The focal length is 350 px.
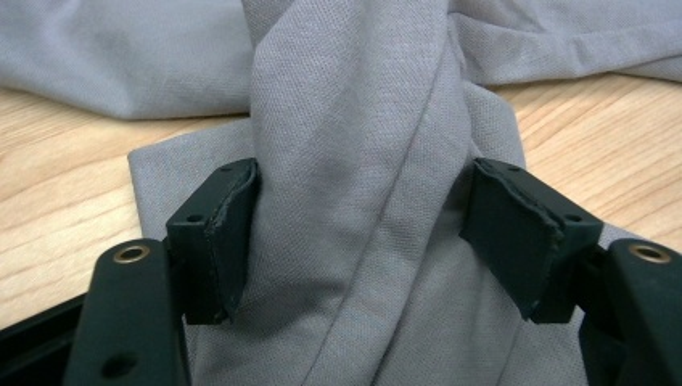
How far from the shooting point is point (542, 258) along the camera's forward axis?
0.233 ft

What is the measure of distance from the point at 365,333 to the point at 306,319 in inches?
0.58

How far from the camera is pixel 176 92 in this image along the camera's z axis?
115 mm

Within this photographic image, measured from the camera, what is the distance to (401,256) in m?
0.088

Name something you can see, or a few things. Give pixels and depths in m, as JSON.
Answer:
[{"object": "cloth", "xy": [354, 97], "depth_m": 0.083}]

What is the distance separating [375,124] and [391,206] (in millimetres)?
21

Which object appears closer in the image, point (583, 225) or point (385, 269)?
point (583, 225)

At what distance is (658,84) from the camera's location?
0.455 ft

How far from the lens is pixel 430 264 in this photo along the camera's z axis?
0.092 metres

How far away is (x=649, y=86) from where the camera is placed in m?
0.138

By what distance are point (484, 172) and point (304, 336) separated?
0.060 m

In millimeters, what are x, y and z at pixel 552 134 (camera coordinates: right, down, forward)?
(77, -22, 126)

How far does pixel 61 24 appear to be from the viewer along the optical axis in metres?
0.122

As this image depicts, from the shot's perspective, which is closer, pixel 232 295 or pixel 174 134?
pixel 232 295

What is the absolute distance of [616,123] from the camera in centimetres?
13.0

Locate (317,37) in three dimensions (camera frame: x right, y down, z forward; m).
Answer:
(-0.006, -0.037, 0.083)

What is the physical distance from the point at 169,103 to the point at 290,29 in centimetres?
6.2

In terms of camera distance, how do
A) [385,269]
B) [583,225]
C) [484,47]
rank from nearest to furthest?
[583,225]
[385,269]
[484,47]
